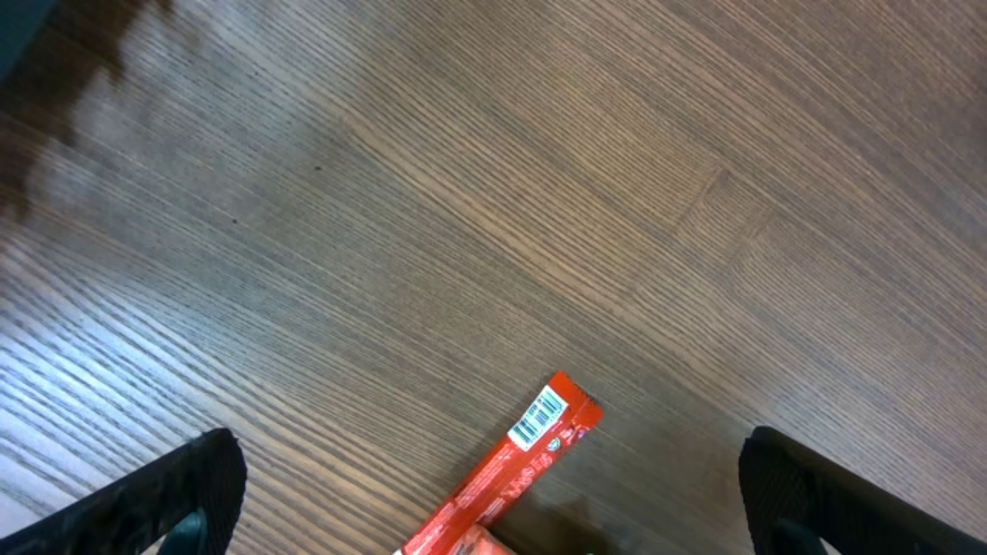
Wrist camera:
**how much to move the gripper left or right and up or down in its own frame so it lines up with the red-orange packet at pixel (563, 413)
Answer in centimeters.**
Right by 3.5 centimeters, then down by 10.4 centimeters

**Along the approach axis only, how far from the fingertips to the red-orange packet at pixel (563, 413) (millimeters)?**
131 millimeters

